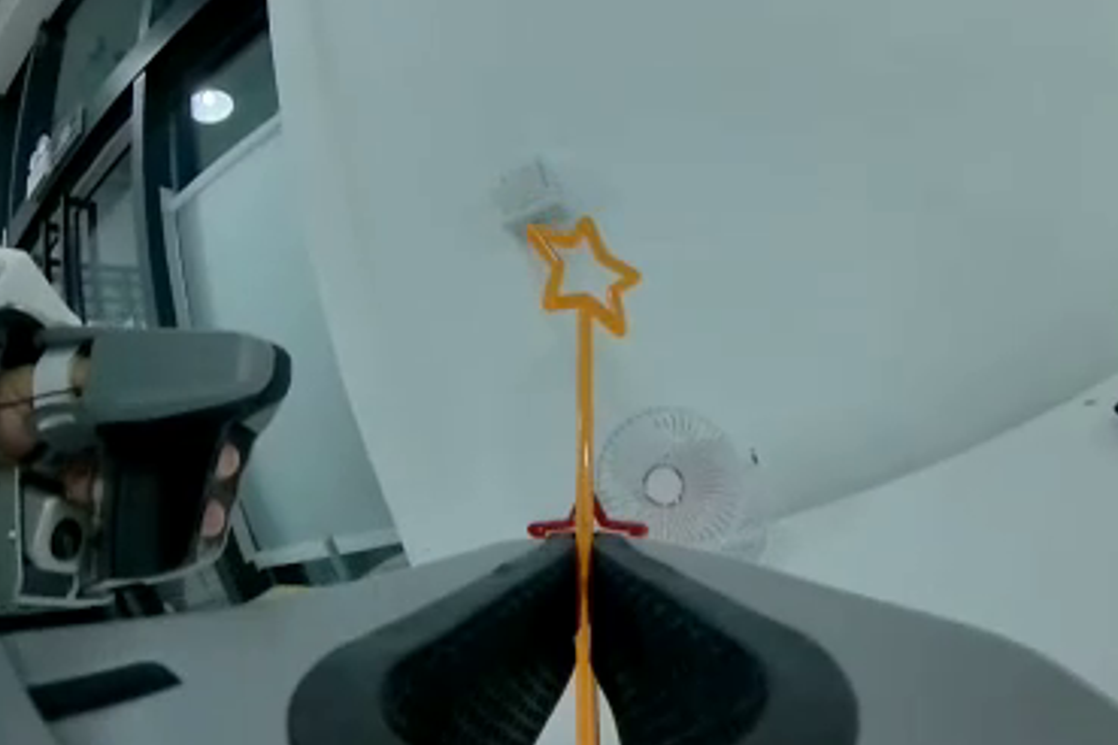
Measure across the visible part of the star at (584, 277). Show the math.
Actual size: about 11.8 cm
Endpoints: (545, 286), (631, 268)
Apparent size = sqrt((631 - 545)^2 + (286 - 268)^2) = 88 px
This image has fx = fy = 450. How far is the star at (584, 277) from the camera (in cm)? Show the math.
Distance from the camera = focal length * actual size / apparent size = 450 * 11.8 / 88 = 60.3 cm
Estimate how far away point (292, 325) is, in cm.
109.4
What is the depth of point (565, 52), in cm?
62.8
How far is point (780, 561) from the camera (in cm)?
39.1
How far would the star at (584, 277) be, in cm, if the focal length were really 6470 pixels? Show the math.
Distance from the camera = focal length * actual size / apparent size = 6470 * 11.8 / 88 = 867.6 cm
